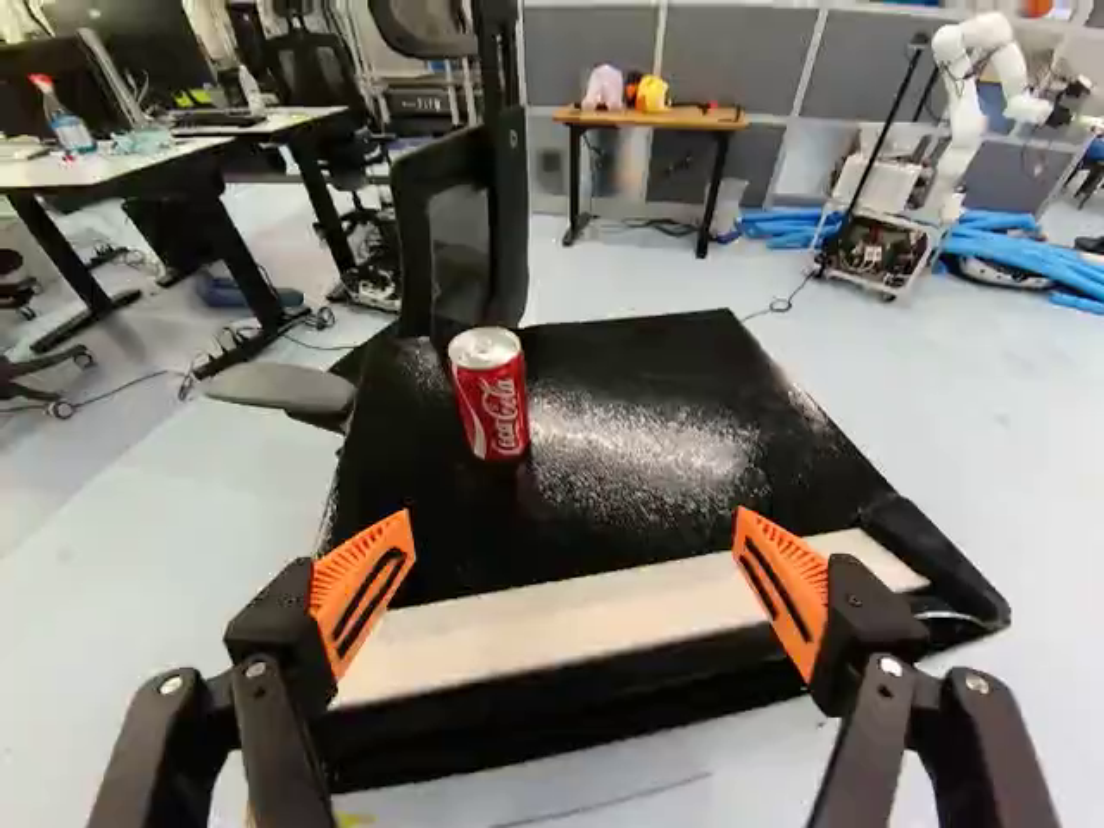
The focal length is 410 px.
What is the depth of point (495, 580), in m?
0.313
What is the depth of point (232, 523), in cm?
123.1
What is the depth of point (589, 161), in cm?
277.8
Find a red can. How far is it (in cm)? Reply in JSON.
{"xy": [485, 354], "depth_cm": 32.6}
